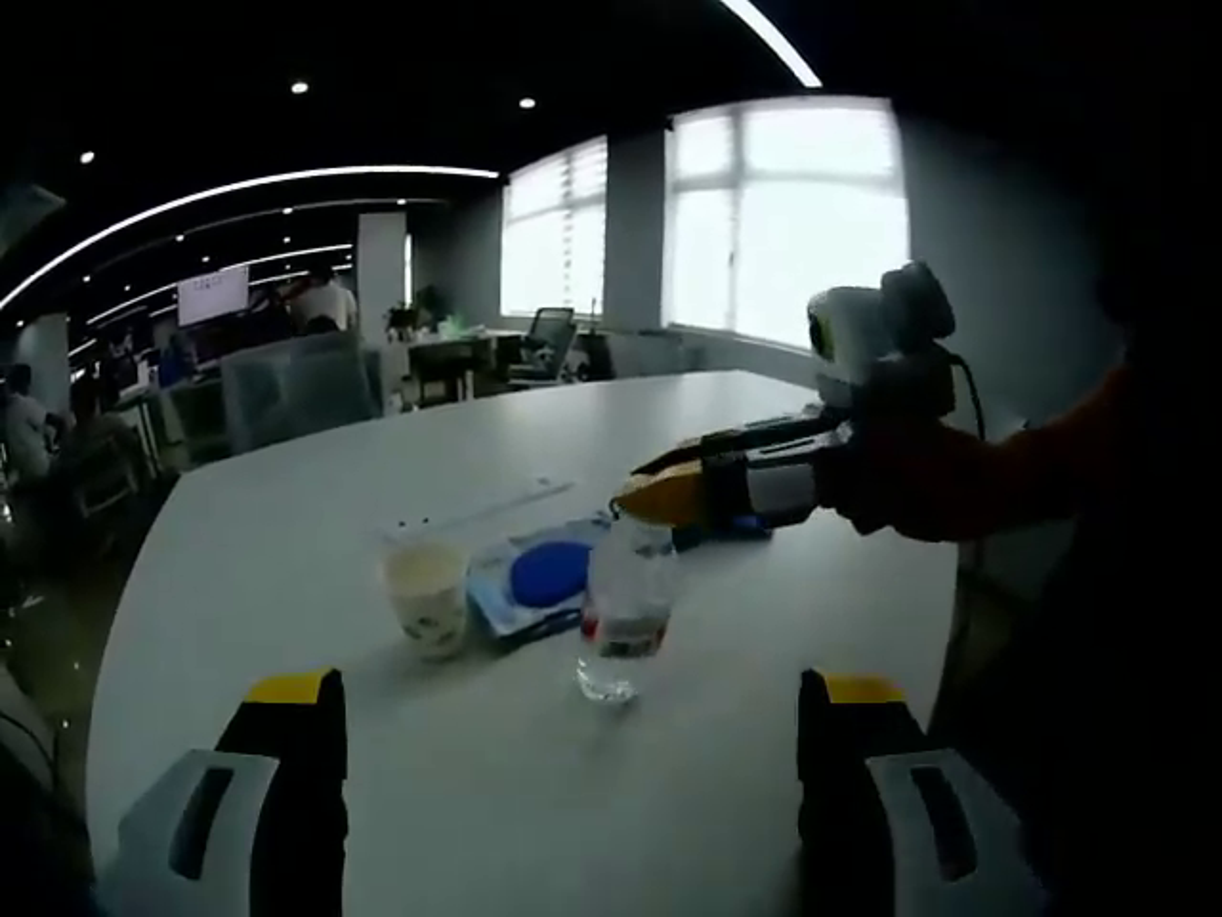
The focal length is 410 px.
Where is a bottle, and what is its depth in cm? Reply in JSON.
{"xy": [634, 564], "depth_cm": 22.0}
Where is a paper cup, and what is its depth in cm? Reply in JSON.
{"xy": [422, 574], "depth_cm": 30.4}
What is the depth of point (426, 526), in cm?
50.7
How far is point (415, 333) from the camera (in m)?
3.289
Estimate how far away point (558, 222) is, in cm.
349.8
